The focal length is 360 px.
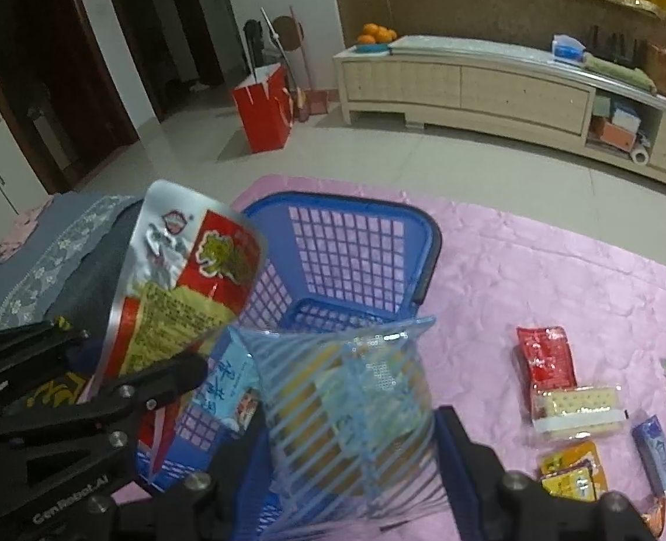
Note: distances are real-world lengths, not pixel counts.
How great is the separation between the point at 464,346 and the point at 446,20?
5.775ft

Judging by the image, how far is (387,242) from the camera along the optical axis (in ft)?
1.007

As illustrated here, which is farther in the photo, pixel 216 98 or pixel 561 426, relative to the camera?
pixel 216 98

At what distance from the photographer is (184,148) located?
203.6 cm

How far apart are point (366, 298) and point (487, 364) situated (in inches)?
5.46

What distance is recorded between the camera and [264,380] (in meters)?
0.104

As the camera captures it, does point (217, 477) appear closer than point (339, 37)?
Yes

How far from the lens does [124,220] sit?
684 mm

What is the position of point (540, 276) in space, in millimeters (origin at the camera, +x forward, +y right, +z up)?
(366, 239, -1)

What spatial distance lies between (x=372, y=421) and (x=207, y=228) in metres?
0.116

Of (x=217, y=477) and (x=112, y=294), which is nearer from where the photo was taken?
(x=217, y=477)

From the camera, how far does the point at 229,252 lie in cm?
16.0

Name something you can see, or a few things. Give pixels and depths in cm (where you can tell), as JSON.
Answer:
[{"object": "small packet", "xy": [231, 391]}, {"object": "striped bag", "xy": [348, 408], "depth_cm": 9.5}, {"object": "cracker pack", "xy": [579, 408], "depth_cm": 24.1}, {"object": "sachet", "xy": [547, 356], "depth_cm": 28.7}, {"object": "basket", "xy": [354, 249], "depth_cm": 33.1}, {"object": "table", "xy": [558, 284], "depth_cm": 35.3}]

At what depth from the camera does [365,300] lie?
36.8 cm

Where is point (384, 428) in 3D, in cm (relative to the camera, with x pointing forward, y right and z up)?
(9.2, 1.4, -4.4)

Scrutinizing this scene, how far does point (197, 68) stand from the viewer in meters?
3.097

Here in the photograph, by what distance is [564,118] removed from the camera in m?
1.170

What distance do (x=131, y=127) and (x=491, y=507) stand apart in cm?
314.3
